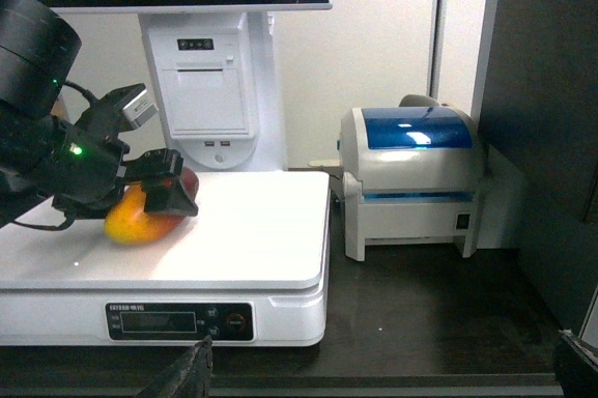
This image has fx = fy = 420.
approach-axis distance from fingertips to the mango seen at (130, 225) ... 0.267 metres
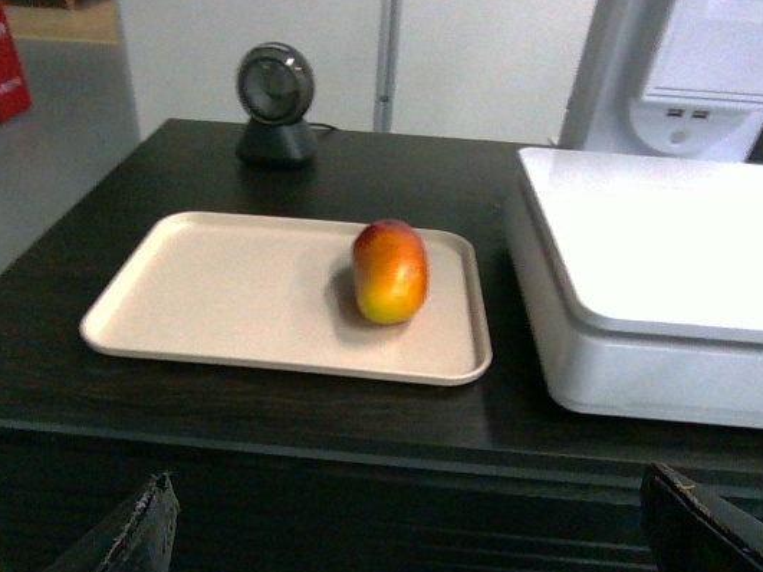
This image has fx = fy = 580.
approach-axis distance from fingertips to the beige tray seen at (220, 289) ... 0.380 metres
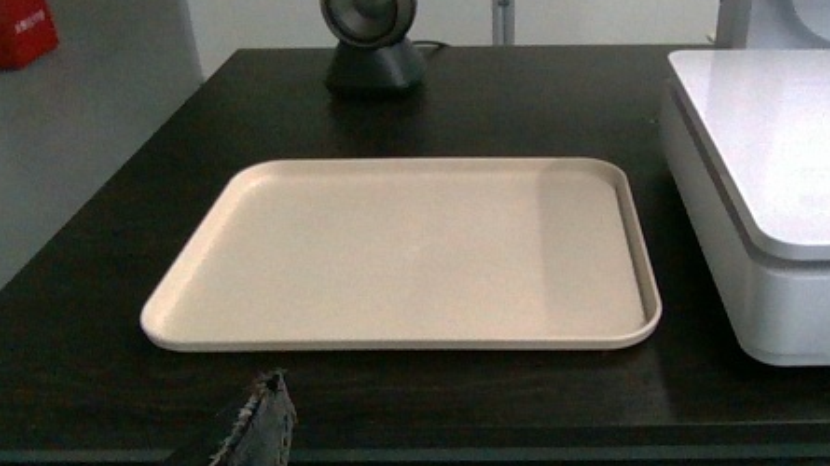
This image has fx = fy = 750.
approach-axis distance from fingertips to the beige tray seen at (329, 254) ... 0.350 metres
